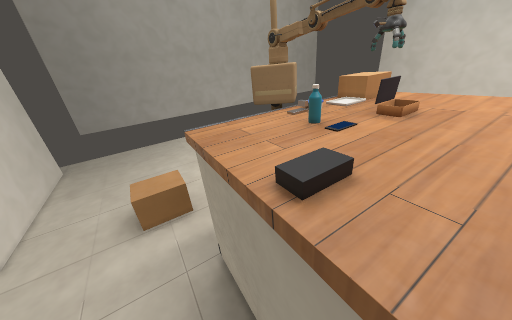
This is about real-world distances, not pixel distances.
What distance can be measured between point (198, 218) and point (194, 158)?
1469 millimetres

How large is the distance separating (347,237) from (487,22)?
23.358ft

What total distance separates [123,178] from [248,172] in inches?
110.05

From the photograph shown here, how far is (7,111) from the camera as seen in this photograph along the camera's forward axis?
7.276 ft

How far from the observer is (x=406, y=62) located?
18.837 feet

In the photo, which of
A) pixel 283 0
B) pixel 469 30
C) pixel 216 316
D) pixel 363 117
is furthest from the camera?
pixel 283 0

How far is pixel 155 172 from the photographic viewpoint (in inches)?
109.24

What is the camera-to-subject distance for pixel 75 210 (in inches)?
83.22

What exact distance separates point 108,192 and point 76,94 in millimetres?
4189

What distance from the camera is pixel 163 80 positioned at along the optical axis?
5769mm

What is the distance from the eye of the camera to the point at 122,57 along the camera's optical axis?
5.113m

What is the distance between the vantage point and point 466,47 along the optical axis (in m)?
4.680

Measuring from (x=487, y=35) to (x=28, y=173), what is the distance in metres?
8.586

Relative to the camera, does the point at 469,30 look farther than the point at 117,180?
Yes

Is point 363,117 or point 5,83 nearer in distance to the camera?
point 363,117

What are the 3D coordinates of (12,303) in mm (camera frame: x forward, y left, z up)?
(1253, 1567, -924)

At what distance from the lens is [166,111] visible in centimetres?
608.0

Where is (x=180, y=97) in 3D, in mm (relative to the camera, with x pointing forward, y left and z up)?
(6162, 2390, 1979)

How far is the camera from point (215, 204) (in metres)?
1.064

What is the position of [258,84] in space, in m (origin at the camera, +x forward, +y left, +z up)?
(1.502, -0.019, 0.583)

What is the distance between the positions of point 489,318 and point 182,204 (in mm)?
1908

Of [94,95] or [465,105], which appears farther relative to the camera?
[94,95]

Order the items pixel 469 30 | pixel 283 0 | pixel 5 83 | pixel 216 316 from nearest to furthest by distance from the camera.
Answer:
pixel 216 316 → pixel 5 83 → pixel 469 30 → pixel 283 0
